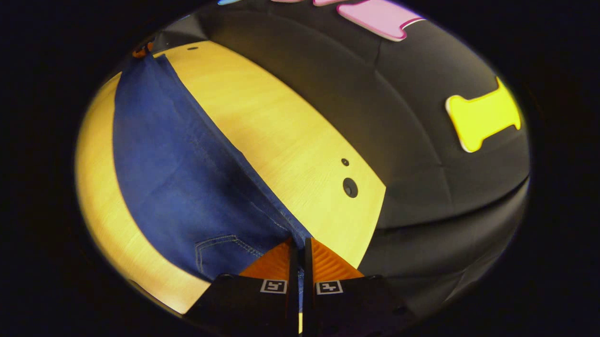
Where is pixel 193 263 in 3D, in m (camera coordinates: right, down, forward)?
(-0.126, 0.125, 0.111)

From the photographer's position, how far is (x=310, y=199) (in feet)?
0.894

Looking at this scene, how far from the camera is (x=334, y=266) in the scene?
8.3cm

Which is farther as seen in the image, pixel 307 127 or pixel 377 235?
pixel 377 235

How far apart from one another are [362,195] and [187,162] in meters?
0.379

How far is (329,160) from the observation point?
1.144 feet

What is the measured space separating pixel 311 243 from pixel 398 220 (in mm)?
545

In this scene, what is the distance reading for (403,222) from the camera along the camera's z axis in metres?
0.470

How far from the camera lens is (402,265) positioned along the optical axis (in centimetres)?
34.9

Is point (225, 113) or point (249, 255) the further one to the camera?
point (225, 113)

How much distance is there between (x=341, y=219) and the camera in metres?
0.292

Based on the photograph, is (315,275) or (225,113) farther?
(225,113)

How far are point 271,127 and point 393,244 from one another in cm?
62.4

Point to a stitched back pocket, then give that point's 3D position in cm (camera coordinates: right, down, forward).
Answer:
(219, 253), at (-9.5, 11.3, 13.5)

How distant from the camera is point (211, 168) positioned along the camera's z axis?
172 mm

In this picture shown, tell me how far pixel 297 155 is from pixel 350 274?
0.839ft

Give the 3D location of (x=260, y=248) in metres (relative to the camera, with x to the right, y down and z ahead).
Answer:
(-0.048, 0.108, 0.155)

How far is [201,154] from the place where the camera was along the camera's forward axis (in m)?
0.171
